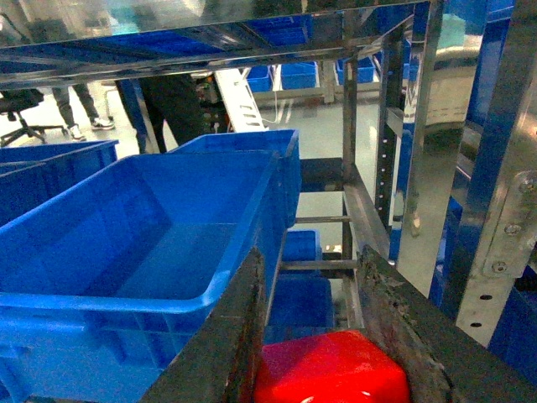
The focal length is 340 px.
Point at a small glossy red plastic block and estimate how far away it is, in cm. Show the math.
Pixel: (338, 367)
Endpoints: (260, 366), (398, 366)
Size in pixels = 398 - 260 = 138 px
Actual size ≈ 3.1 cm
Depth = focal length · actual size / size in pixels = 340 · 3.1 / 138 = 7.6 cm
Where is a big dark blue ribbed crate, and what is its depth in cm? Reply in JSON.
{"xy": [116, 269], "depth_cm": 62.4}
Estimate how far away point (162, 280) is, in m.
0.59
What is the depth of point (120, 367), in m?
0.33
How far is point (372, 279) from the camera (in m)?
0.09
